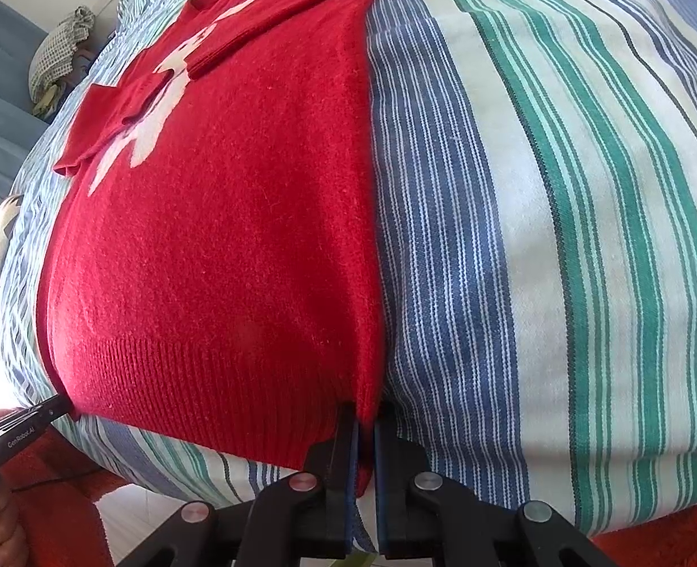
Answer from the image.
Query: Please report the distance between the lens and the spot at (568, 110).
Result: approx. 8.4cm
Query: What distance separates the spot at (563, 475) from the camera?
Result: approx. 7.0cm
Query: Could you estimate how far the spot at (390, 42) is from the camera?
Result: approx. 12.1cm
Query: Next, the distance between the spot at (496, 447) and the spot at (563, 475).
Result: approx. 2.2cm
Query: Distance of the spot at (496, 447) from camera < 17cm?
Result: yes
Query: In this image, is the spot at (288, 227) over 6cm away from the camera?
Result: yes
